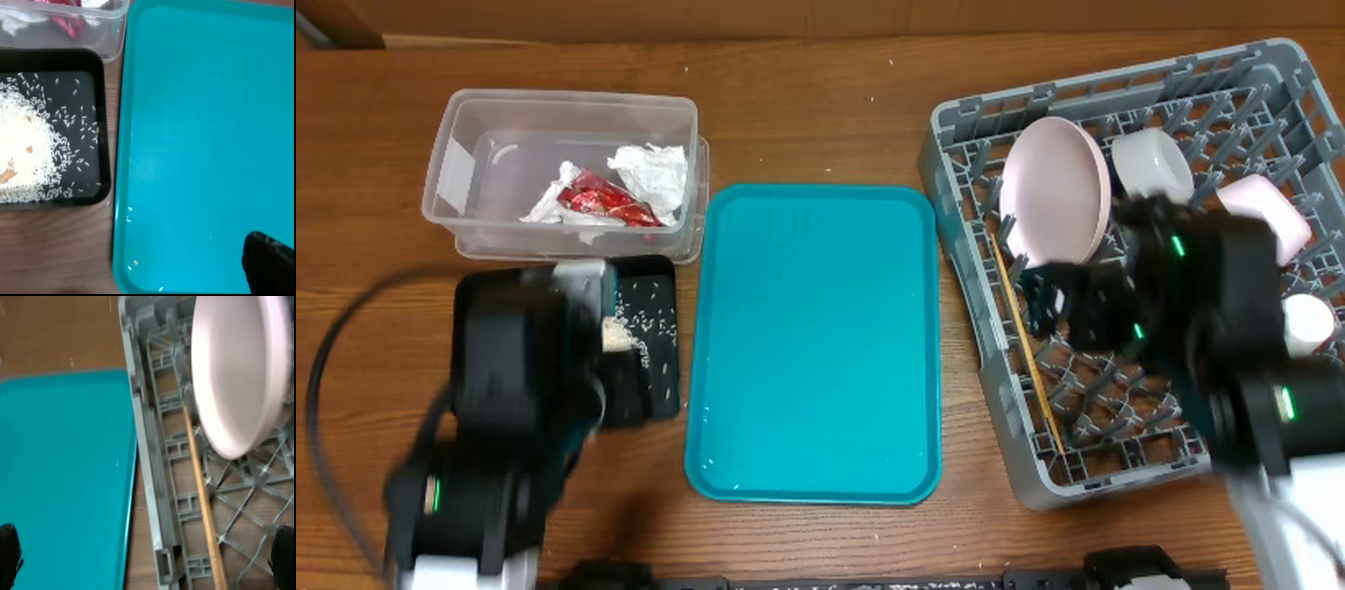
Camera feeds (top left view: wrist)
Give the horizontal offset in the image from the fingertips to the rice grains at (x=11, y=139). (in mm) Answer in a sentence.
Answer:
The left/right gap between the gripper fingers and the rice grains at (x=11, y=139) measures 129 mm left.
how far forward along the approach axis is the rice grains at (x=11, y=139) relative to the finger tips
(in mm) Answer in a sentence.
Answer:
The forward distance from the fingertips along the gripper's axis to the rice grains at (x=11, y=139) is 225 mm.
